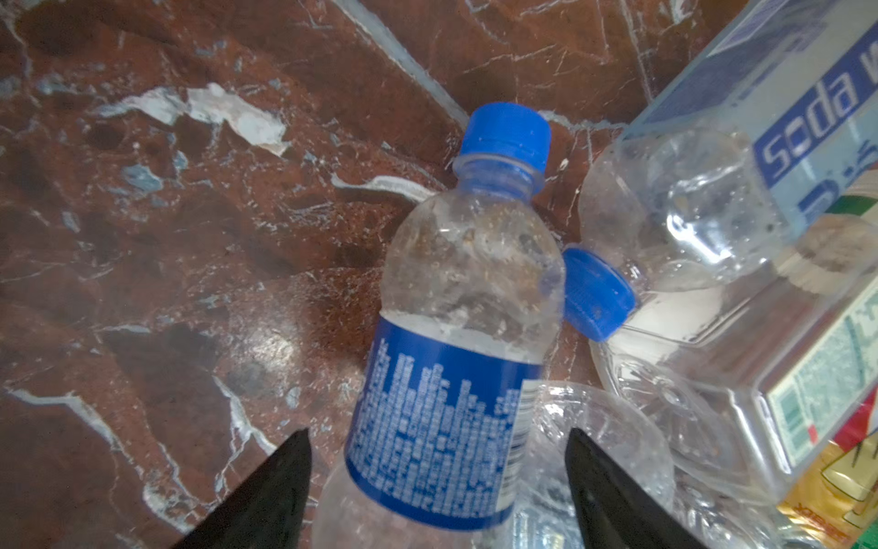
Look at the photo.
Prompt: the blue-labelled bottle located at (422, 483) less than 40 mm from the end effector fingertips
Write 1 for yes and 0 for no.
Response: 1

